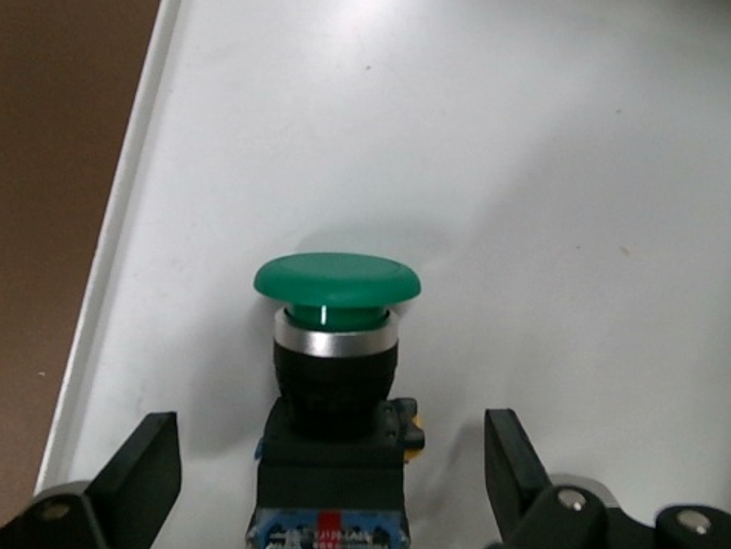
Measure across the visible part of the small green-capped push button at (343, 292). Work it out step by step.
Physical size ≈ 3.6 cm
Endpoints: (262, 292), (417, 292)
Size in the image = 417 - 262 = 155 px
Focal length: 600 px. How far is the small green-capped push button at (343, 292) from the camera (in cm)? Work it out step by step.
Depth = focal length · physical size / size in the image = 600 · 3.6 / 155 = 13.9 cm
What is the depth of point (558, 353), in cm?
16.4
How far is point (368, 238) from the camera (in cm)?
16.3
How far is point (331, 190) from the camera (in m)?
0.162
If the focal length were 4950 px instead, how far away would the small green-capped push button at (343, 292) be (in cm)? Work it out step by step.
Depth = focal length · physical size / size in the image = 4950 · 3.6 / 155 = 115.0 cm
